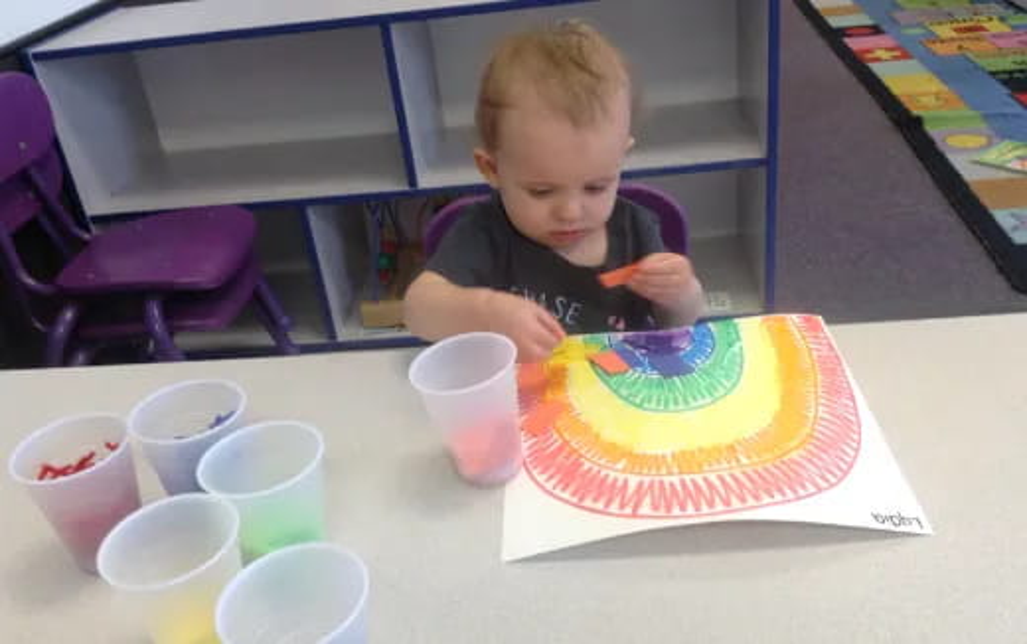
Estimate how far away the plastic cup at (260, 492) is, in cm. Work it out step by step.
Opposite edges: (261, 421), (260, 556)
True span ≈ 9.6 cm
Span in pixels = sqrt((261 - 260)^2 + (556 - 421)^2) = 135 px
Focal length ≈ 890 px
Distance = focal length * true span / span in pixels = 890 * 9.6 / 135 = 63.3 cm
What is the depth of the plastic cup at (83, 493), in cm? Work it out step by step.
Opposite edges: (10, 456), (95, 572)
True span ≈ 10.3 cm
Span in pixels = sqrt((95 - 10)^2 + (572 - 456)^2) = 144 px
Distance = focal length * true span / span in pixels = 890 * 10.3 / 144 = 63.7 cm
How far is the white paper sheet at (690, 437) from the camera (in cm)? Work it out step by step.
Opposite edges: (501, 556), (931, 526)
True span ≈ 30.7 cm
Span in pixels = sqrt((931 - 501)^2 + (556 - 526)^2) = 431 px
Distance = focal length * true span / span in pixels = 890 * 30.7 / 431 = 63.4 cm
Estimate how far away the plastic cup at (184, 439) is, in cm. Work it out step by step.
Opposite edges: (127, 423), (242, 422)
True span ≈ 9.1 cm
Span in pixels = sqrt((242 - 127)^2 + (423 - 422)^2) = 115 px
Distance = focal length * true span / span in pixels = 890 * 9.1 / 115 = 70.4 cm
